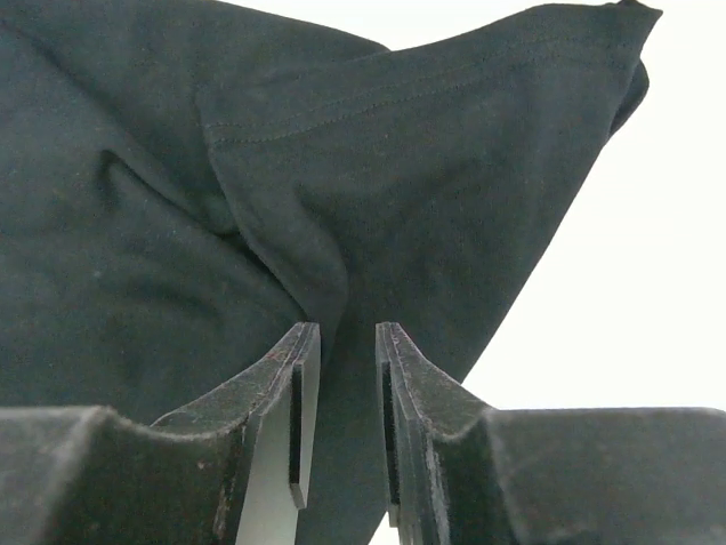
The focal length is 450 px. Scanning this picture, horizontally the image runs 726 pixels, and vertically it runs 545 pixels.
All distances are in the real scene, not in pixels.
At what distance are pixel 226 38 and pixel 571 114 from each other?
148 mm

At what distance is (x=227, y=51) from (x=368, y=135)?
6.9 centimetres

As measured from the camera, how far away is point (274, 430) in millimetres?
76

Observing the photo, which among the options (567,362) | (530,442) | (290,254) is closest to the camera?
(530,442)

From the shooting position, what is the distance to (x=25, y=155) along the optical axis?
18.1cm

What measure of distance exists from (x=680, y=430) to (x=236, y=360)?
7.04 inches

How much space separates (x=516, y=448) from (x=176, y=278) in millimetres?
177

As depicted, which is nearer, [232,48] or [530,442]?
[530,442]

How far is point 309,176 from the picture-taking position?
17.8cm

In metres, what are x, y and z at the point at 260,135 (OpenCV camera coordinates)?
(-0.041, -0.055, 0.180)

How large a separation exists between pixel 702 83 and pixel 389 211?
170 millimetres

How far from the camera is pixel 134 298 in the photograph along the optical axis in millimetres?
184

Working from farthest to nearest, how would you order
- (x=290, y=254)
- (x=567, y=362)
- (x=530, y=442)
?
(x=567, y=362) > (x=290, y=254) > (x=530, y=442)

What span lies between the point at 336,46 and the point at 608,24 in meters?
0.12

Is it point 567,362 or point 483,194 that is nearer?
point 483,194

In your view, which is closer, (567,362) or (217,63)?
(217,63)

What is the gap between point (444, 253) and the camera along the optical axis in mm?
187

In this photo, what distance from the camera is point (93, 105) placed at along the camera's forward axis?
182 millimetres

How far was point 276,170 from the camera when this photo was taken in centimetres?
17.8

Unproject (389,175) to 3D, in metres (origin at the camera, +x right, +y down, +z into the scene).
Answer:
(0.011, -0.039, 0.180)

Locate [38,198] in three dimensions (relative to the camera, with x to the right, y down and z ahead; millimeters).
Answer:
(-133, -30, 182)

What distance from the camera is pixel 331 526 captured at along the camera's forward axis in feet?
0.65

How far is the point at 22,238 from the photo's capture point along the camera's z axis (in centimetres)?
18.2
